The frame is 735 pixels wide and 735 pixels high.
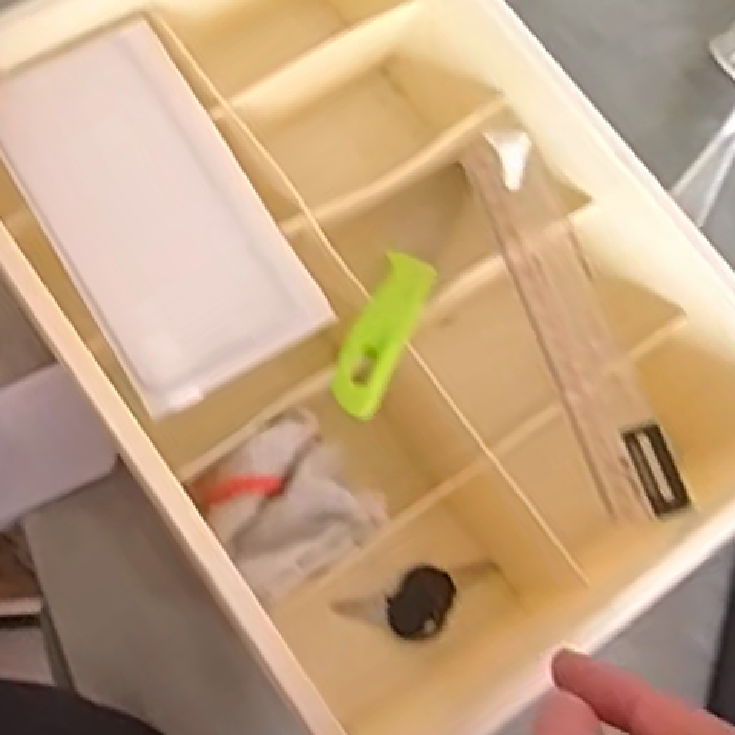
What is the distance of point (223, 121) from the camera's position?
451 millimetres

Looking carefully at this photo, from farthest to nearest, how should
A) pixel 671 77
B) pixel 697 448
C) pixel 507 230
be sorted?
pixel 671 77 → pixel 697 448 → pixel 507 230

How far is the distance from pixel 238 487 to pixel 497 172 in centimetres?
16.7

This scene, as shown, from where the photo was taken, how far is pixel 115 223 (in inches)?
19.04

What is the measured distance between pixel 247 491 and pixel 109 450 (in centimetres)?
9.1

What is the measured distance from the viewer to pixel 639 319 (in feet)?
1.57

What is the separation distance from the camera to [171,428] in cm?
40.3

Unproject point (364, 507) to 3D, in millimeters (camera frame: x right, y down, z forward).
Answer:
(-2, 51, 427)

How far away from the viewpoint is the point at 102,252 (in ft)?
1.60

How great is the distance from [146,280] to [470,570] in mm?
185

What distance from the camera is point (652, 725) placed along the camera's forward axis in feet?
1.04

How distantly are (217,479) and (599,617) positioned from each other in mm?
142

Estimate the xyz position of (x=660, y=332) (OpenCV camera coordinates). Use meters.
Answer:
(0.116, -0.015, 0.477)

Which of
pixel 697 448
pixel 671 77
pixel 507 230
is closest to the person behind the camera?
pixel 507 230

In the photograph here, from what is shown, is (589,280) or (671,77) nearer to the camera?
(589,280)

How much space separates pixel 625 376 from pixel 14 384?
0.849 feet

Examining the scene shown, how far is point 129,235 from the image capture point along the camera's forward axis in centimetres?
48.6

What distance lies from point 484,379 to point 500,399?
11 mm

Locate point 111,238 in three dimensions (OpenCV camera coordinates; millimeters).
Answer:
(-114, -58, 485)

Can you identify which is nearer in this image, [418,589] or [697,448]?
[418,589]

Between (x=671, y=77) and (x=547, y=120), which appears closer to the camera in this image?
(x=547, y=120)

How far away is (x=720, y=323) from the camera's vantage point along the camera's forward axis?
0.47 meters

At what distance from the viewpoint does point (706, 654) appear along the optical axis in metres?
0.52
